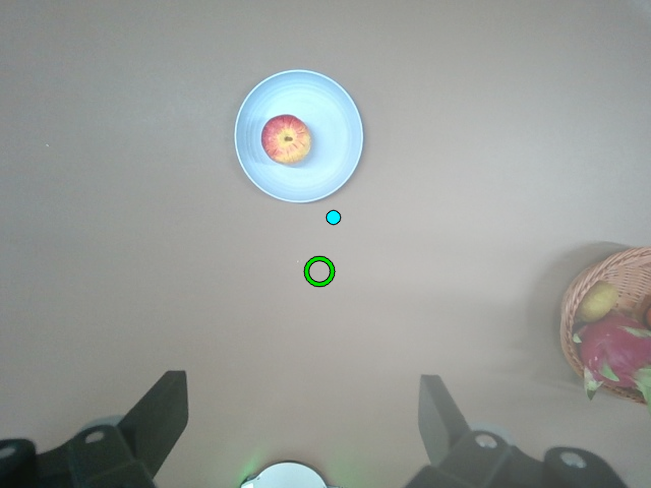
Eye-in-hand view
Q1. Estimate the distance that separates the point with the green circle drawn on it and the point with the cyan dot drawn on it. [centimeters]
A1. 9.3 cm

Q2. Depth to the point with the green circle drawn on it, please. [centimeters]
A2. 67.2 cm

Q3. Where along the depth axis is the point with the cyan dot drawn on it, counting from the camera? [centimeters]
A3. 65.5 cm

